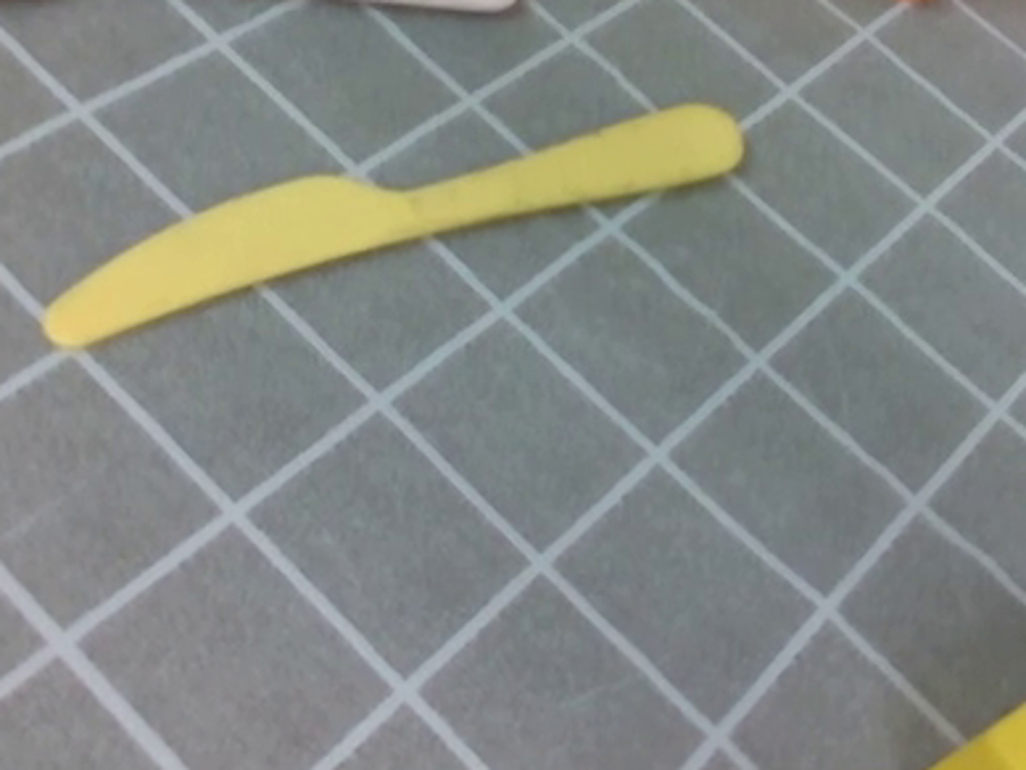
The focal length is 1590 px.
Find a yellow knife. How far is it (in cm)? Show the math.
Location: (294, 225)
Endpoints: (61, 297), (731, 118)
Span in the image = √((731 - 61)² + (297 - 118)²) = 693 px
Actual span ≈ 17.3 cm
Depth = focal length × actual span / span in the image = 1590 × 17.3 / 693 = 39.7 cm
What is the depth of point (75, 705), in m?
0.289
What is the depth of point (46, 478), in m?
0.313
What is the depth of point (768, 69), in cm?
44.7
